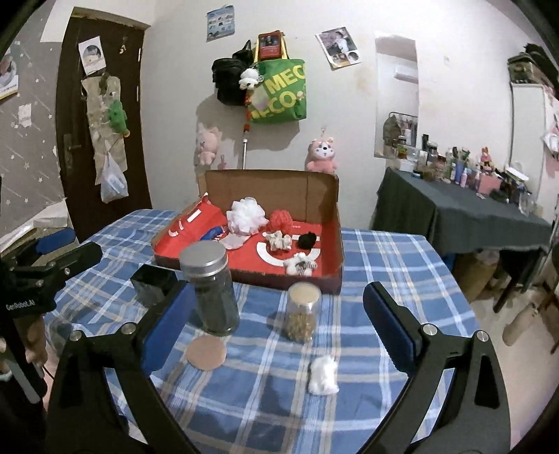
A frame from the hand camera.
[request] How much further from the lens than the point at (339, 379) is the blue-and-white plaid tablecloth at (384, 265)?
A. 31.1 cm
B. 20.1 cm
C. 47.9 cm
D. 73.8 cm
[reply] B
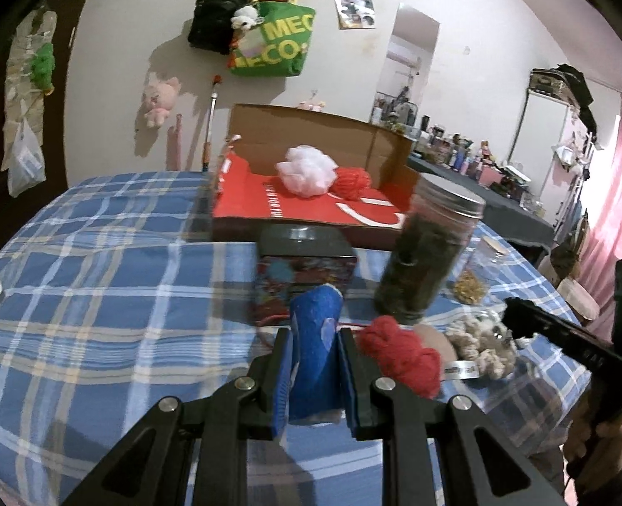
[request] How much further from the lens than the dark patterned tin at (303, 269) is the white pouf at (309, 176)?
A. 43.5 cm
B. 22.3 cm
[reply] B
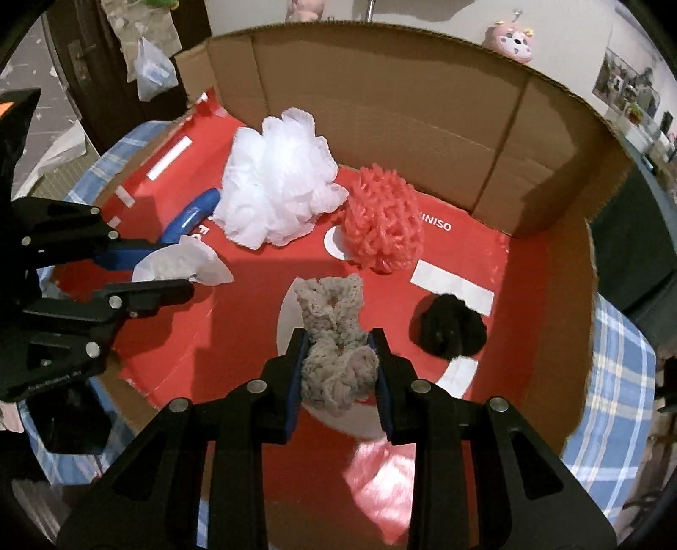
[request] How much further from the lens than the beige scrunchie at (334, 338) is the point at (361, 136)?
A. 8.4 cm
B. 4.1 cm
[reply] A
